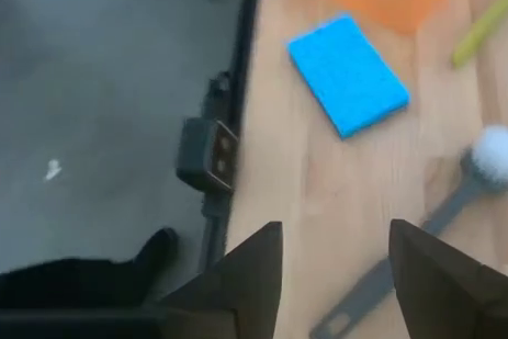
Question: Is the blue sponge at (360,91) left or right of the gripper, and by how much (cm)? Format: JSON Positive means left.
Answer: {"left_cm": -3.3}

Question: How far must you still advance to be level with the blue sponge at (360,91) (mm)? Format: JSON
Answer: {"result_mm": 195}

